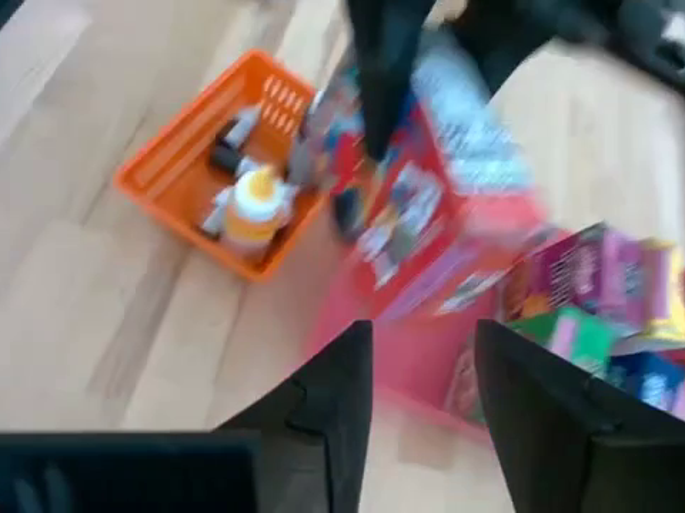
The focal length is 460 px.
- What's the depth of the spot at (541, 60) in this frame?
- Approximately 54.9cm
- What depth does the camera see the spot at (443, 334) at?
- Approximately 38.4cm
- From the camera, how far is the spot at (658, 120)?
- Approximately 58.6cm
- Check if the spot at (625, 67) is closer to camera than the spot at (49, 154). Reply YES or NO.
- NO
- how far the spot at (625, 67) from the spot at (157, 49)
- Approximately 58.9cm
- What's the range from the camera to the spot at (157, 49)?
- Approximately 39.5cm
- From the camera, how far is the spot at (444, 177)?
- Approximately 15.3cm
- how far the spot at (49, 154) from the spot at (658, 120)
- Approximately 68.8cm
